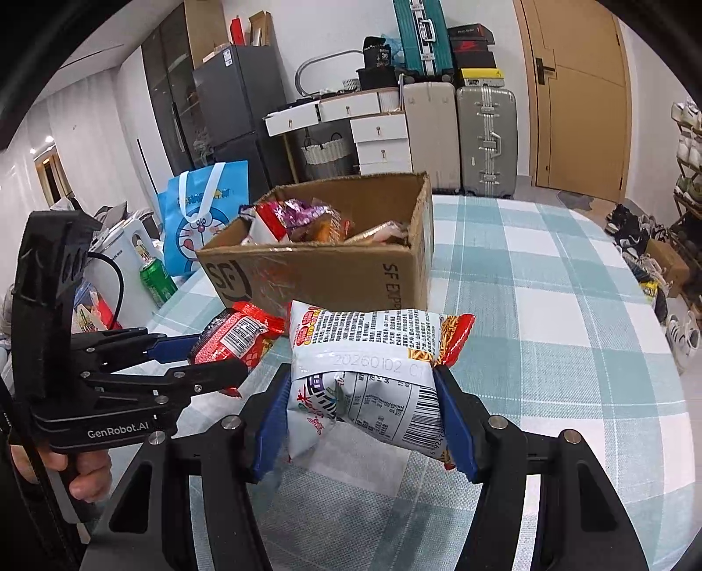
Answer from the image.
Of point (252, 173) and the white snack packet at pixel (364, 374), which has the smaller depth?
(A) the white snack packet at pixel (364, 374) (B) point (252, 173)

(A) the white snack packet at pixel (364, 374)

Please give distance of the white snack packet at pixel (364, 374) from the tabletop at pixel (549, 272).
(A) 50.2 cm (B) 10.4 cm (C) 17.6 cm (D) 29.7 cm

(D) 29.7 cm

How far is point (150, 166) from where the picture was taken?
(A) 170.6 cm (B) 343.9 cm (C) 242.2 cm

(C) 242.2 cm

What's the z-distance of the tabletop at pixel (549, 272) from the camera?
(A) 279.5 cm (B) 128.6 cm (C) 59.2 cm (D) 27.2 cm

(D) 27.2 cm

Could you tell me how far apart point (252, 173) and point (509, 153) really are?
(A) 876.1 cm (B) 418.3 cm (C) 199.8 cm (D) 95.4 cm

(C) 199.8 cm

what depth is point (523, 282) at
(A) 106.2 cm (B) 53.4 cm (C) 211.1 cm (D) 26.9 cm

(D) 26.9 cm

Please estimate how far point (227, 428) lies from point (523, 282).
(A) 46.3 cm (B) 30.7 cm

(B) 30.7 cm

